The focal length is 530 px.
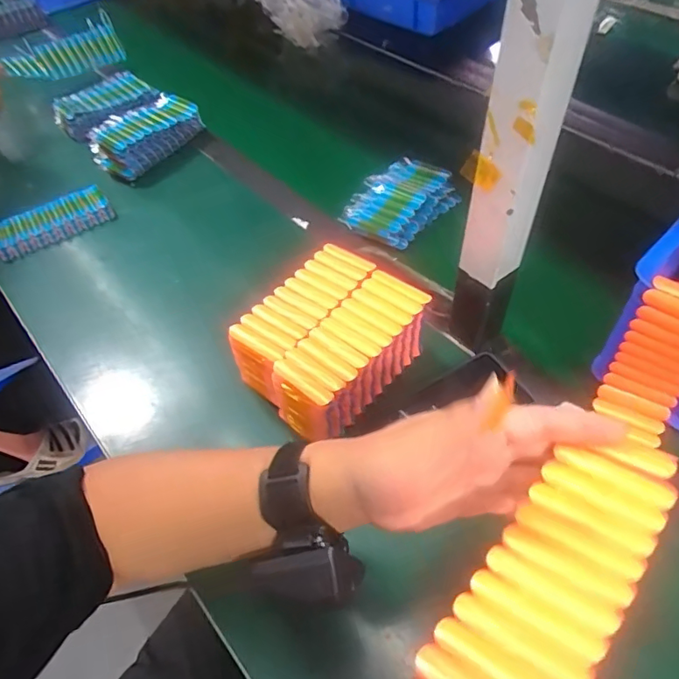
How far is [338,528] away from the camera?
33.8 cm

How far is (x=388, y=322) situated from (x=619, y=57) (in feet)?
2.910

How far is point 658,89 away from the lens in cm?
100.8

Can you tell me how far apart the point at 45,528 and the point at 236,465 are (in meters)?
0.128

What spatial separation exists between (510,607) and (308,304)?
1.064 ft

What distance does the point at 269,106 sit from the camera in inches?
47.10

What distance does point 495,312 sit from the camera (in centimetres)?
56.7

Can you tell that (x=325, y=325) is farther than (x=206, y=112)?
No

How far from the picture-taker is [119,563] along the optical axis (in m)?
0.396

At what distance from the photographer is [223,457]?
37.9 cm

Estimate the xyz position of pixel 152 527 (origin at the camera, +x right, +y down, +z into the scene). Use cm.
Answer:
(-13.6, 13.7, 38.9)

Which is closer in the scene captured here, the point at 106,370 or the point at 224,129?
the point at 106,370

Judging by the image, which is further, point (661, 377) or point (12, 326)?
point (12, 326)

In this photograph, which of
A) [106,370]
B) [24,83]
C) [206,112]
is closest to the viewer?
[106,370]

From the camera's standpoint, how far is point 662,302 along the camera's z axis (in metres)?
0.428

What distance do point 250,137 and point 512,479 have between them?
1.132 metres

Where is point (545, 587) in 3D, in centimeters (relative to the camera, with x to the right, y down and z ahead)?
(10.0, 12.0, 25.8)

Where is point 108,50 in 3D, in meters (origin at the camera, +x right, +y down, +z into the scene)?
(-0.429, -0.538, 0.992)

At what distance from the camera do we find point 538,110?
0.372 metres

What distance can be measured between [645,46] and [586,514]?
1.118m

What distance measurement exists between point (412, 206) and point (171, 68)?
2.348ft

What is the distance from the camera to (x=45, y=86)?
3.001 feet

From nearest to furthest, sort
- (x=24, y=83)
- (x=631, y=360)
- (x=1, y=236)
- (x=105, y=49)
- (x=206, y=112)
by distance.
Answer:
(x=631, y=360) < (x=1, y=236) < (x=24, y=83) < (x=105, y=49) < (x=206, y=112)
